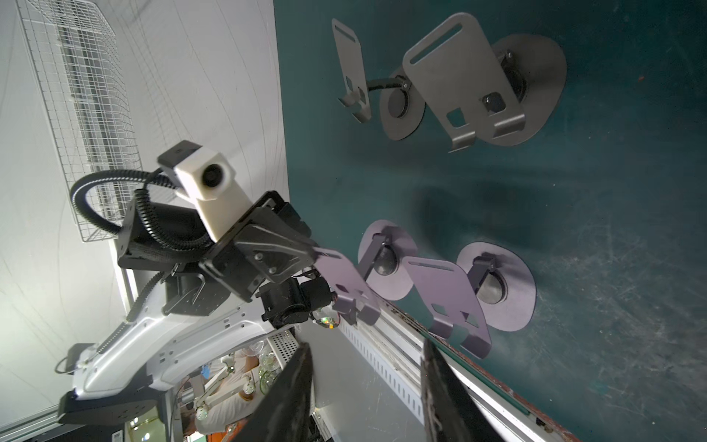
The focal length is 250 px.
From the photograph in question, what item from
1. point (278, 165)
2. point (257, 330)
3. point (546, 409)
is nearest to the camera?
point (546, 409)

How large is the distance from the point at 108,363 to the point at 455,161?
0.501 m

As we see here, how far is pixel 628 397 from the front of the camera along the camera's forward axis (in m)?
0.185

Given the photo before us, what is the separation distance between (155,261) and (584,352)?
0.399m

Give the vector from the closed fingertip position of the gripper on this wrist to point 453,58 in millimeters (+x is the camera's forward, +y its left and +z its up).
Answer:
(74, -57, 150)

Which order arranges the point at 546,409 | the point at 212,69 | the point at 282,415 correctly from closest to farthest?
the point at 282,415 → the point at 546,409 → the point at 212,69

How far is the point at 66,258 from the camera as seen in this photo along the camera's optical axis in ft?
1.708

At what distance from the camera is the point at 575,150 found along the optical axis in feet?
0.628

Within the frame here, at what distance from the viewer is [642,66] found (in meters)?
0.159

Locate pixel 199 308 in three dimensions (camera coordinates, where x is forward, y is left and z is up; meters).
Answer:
(0.300, 0.197, -0.105)

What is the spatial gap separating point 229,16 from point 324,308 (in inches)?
27.14

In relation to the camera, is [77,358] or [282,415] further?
[77,358]

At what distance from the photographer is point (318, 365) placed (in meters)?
0.727

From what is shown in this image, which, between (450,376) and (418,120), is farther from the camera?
(418,120)

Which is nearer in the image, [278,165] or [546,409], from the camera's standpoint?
[546,409]

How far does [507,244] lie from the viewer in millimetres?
242

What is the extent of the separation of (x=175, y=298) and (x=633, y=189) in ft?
1.442

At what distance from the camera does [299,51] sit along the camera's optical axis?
55.8 centimetres

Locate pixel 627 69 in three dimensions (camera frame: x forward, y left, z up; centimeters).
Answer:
(16.4, -17.6, 9.0)

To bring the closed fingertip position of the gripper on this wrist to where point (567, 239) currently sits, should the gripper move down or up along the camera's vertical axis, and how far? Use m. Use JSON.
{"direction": "up", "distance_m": 0.032}

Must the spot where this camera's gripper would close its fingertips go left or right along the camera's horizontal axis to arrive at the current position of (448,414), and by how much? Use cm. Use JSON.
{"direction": "right", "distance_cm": 1.6}

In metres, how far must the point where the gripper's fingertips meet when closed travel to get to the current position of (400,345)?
0.342

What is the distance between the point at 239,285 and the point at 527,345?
28.1 cm

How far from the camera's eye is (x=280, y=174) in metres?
0.743

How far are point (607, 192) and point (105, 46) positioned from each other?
801 millimetres

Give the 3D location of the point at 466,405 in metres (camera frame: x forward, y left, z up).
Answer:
(0.061, -0.026, -0.044)

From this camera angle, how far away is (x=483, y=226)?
0.852 ft
